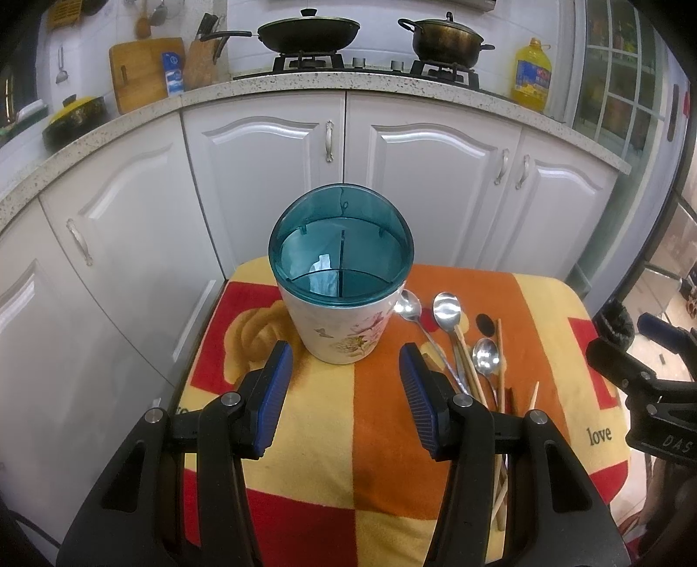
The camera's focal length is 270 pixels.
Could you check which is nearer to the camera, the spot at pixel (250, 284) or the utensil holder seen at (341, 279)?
The utensil holder seen at (341, 279).
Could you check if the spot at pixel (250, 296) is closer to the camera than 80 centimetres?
Yep.
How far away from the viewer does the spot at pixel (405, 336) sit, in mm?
301 millimetres.
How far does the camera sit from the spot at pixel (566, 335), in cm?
29.6 centimetres.
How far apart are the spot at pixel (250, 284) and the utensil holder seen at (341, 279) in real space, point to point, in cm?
17.5 centimetres.
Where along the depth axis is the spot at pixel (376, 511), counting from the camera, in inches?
6.6 inches.
